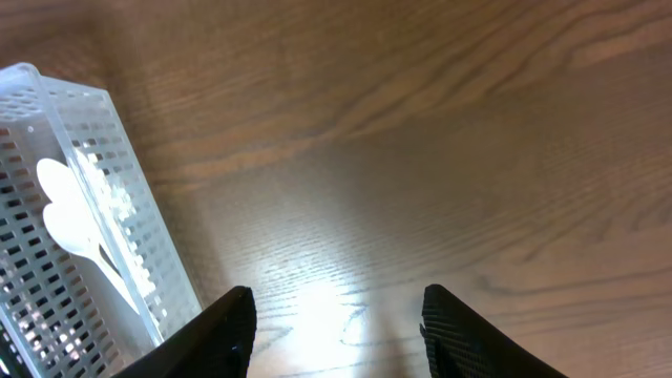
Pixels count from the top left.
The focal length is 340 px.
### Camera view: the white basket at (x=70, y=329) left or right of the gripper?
left

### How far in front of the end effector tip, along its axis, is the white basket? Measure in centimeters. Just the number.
17.3

